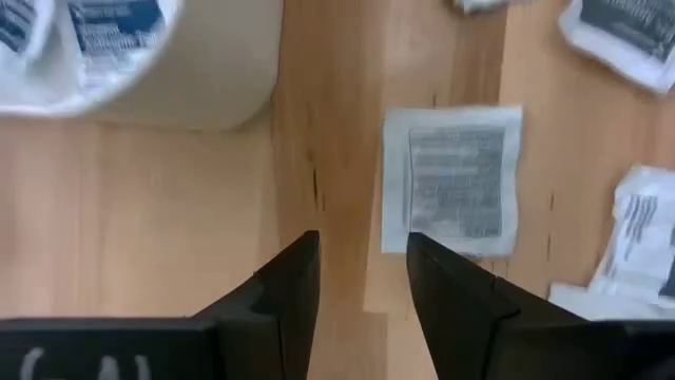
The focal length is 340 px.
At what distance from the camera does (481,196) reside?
0.125 metres

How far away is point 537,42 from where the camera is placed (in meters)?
0.124

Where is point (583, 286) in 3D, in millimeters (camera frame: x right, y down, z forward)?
(90, 35, 125)

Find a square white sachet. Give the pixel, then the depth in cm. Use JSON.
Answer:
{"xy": [451, 181], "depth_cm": 12.5}

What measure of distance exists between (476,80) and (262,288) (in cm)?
10.7

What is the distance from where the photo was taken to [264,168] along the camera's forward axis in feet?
0.439

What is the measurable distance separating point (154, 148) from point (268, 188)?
5.0 cm

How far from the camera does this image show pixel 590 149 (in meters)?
0.124

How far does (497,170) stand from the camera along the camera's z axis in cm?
12.5

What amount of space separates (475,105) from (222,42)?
0.291ft

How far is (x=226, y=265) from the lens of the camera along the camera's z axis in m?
0.136

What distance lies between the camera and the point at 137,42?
0.127 meters

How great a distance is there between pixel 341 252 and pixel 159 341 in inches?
3.96

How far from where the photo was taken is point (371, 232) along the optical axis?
0.131m

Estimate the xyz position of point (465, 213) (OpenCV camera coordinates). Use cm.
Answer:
(4.6, 0.8, 12.5)
